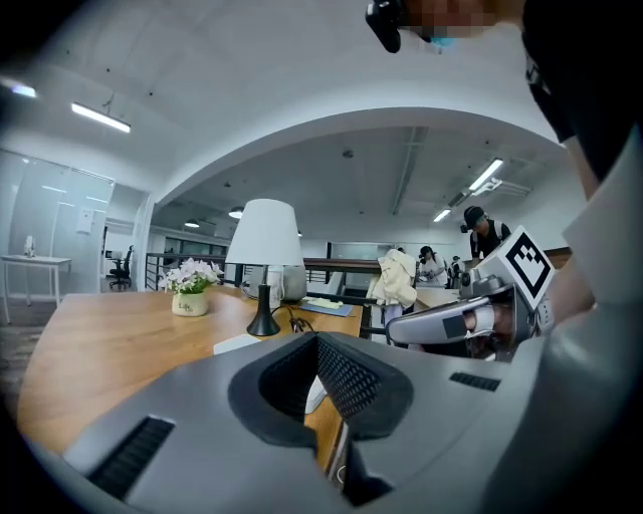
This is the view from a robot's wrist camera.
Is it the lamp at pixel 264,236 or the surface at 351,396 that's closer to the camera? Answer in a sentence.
In this photo, of the lamp at pixel 264,236 and the surface at 351,396, the one closer to the camera is the surface at 351,396.
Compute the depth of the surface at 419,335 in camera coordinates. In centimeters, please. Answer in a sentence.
The distance from the camera to the surface at 419,335 is 11.5 cm.
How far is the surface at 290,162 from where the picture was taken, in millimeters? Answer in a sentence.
In camera coordinates, the surface at 290,162 has a depth of 3012 mm.
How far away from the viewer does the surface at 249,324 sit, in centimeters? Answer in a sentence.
The surface at 249,324 has a depth from the camera of 39.7 cm.
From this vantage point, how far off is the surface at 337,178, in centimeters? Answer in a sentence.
The z-distance from the camera to the surface at 337,178 is 353.1 cm.
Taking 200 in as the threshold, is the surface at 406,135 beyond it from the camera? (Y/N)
N
